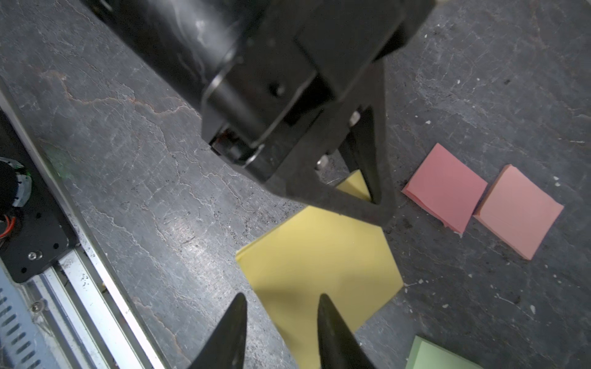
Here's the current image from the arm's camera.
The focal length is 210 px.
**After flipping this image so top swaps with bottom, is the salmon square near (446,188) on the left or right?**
right

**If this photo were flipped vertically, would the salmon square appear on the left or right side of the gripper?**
right

